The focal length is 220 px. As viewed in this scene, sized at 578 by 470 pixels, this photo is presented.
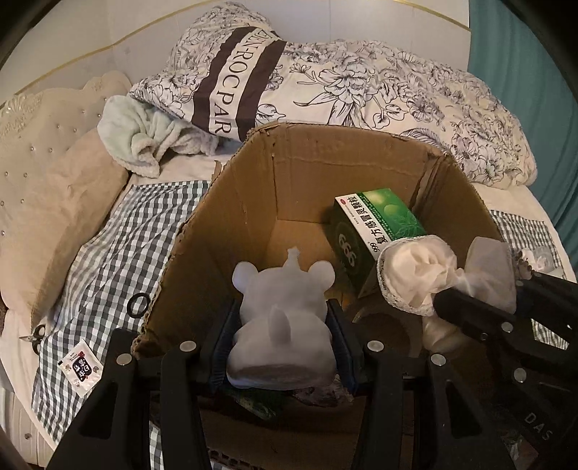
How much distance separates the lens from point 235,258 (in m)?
0.195

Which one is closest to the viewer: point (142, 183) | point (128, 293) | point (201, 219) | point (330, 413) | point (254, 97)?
point (201, 219)

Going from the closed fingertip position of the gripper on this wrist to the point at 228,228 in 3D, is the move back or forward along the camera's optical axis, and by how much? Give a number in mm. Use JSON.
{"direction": "forward", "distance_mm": 49}

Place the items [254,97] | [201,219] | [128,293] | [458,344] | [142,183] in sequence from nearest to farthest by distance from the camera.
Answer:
[458,344] → [201,219] → [128,293] → [254,97] → [142,183]

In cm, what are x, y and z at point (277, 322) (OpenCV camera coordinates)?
(-0.1, 2.7, 7.9)

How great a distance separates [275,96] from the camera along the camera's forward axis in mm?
322

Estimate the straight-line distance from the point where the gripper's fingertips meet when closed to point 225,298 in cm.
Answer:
6.5

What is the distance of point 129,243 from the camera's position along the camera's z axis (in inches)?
12.31

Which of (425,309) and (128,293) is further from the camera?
(128,293)

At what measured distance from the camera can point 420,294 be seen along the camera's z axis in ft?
0.314

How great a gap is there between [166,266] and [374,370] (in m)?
0.111

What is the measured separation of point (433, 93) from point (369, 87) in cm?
25.5

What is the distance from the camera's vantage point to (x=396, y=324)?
216 millimetres

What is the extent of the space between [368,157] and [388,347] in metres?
0.210

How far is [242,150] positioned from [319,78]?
0.271m

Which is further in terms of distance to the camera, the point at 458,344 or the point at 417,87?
the point at 417,87

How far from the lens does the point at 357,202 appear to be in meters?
0.227

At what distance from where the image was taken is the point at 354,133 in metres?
0.204

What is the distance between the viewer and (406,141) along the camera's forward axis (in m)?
0.192

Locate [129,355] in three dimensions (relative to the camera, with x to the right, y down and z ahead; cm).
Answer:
(-5.8, 4.1, 6.3)

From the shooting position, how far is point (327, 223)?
1.013ft

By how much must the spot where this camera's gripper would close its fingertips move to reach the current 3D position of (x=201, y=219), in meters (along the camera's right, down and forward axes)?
(-0.052, -0.054, 0.010)

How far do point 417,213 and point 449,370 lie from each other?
0.250 metres

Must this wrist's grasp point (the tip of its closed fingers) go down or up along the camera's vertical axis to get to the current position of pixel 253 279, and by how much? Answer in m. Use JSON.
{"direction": "up", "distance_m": 0.020}

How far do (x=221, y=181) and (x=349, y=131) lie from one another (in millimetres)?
144

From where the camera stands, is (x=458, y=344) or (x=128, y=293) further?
(x=128, y=293)

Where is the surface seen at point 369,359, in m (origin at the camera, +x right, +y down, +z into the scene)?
(0.033, 0.042, 0.071)
